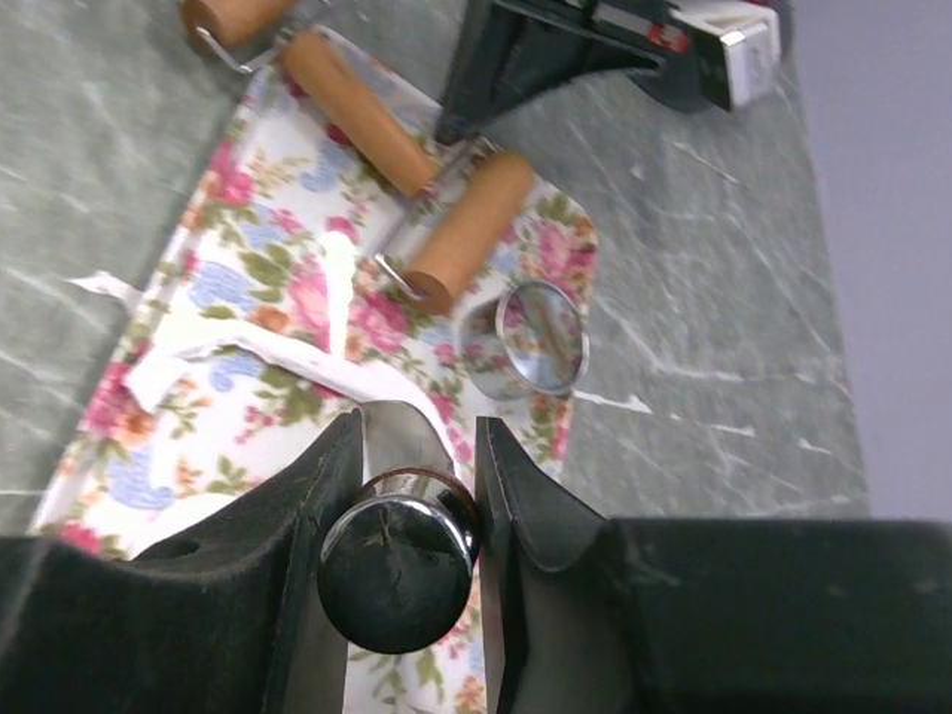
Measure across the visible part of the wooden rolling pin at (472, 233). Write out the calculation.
True size ≈ 2.9 cm
Endpoints: (446, 214), (493, 248)
Apparent size = √((493 − 446)² + (248 − 214)²) = 58 px
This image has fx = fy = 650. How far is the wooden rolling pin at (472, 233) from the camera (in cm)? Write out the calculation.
Distance from the camera = focal length × true size ÷ apparent size = 650 × 2.9 ÷ 58 = 32.5 cm
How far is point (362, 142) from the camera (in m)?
0.31
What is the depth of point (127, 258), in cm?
25.9
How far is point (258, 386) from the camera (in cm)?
27.1
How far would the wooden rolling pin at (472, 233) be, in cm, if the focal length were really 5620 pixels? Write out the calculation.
Distance from the camera = focal length × true size ÷ apparent size = 5620 × 2.9 ÷ 58 = 281.0 cm
